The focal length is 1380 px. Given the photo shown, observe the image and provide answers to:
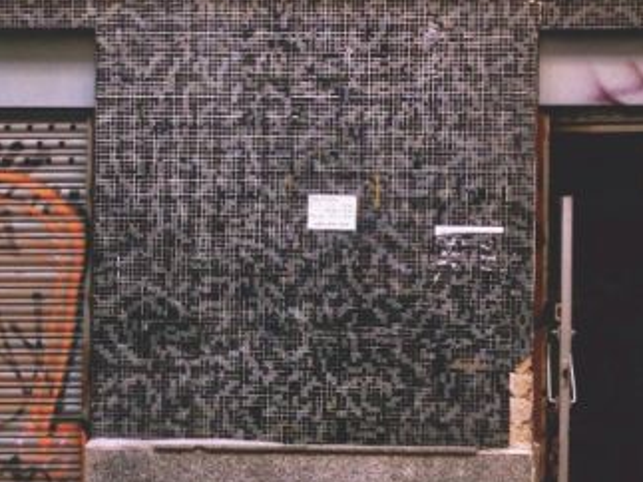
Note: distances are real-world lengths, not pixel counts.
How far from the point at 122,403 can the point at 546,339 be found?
7.34 ft

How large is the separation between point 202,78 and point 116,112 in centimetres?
48

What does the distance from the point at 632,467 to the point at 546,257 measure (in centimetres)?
194

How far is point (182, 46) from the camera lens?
23.4 feet

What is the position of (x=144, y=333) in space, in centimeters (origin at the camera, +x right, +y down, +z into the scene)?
(-92, 48, 714)

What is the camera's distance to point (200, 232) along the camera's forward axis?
7.13 m

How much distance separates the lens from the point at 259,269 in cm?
712

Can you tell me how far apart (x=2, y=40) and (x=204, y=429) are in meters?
2.33

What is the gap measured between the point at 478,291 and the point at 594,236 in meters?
1.73

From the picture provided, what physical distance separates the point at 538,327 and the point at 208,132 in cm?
199

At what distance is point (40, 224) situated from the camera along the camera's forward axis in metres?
7.35

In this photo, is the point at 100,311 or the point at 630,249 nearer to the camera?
the point at 100,311

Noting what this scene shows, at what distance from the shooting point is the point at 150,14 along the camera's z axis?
23.4 feet

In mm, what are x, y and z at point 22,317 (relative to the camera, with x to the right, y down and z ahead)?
(-1596, 409, 7357)

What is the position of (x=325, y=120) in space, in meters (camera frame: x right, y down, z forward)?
(0.02, -0.62, 7.12)

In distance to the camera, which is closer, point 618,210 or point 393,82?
point 393,82

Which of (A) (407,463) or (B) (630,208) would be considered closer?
(A) (407,463)

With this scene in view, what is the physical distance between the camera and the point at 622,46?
23.5 ft

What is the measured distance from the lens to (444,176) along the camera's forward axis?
23.2 ft

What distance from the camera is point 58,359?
24.1 feet

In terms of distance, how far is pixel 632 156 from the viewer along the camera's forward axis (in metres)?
8.47
